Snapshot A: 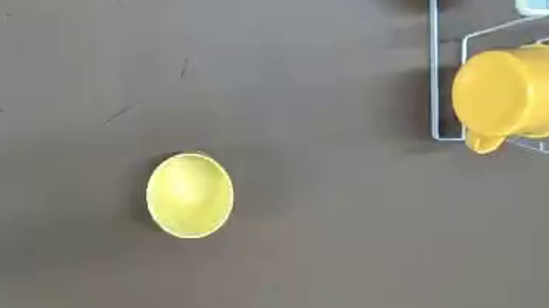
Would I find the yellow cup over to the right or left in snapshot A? Left
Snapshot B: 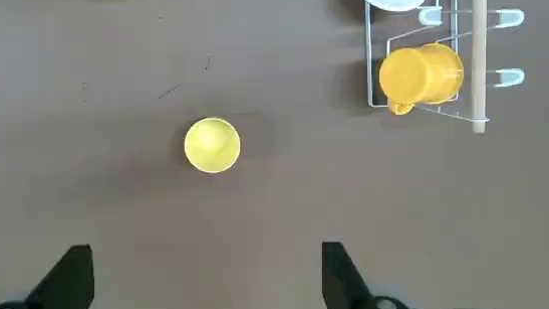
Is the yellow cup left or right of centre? Right
